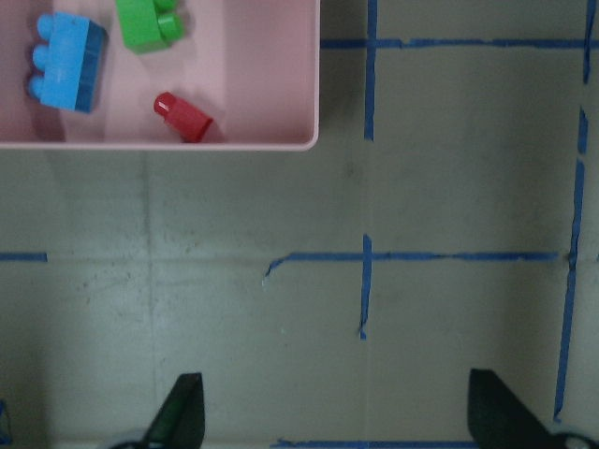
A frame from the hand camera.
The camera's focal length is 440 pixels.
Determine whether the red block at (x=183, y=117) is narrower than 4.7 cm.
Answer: yes
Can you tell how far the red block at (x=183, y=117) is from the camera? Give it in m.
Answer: 0.452
